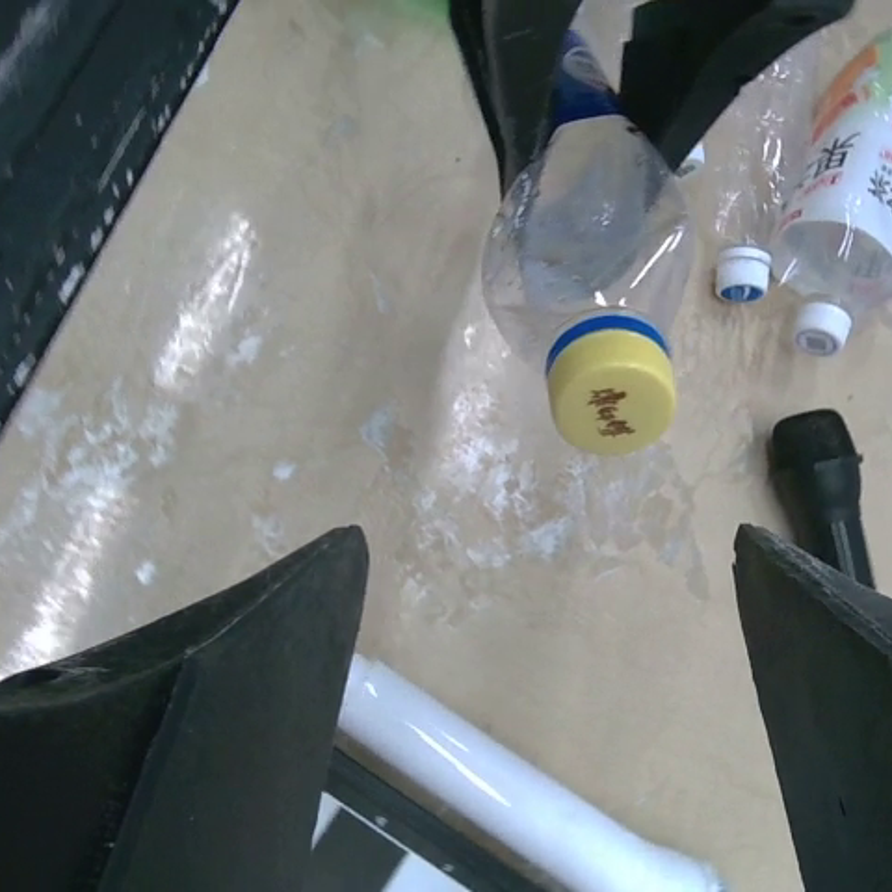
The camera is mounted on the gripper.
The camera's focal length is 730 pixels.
**An arrow drawn on the photo from the bottle @ (588, 255) to the white cap @ (824, 324) points which way horizontally, right or left?**
right

**In a depth map coloured red for near and blue for far, would the yellow cap @ (612, 394) be bluer than the white cap @ (824, 324)?**
no

**Should a rope on the bottle @ (588, 255) be pulled rightwards to centre it in the frame?**
no

**Suppose you list the objects from nearest to farthest relative to the camera. Is the yellow cap @ (612, 394) listed later than the white cap @ (824, 324)?**
no

**Scanning upward from the bottom edge of the image, which of the yellow cap @ (612, 394) or the bottle @ (588, 255) do you hit last?**
the bottle

**From the camera's view, if a tape measure were pulled out from the white cap @ (824, 324) to reach the gripper, which way would it extend, right or left?**
left

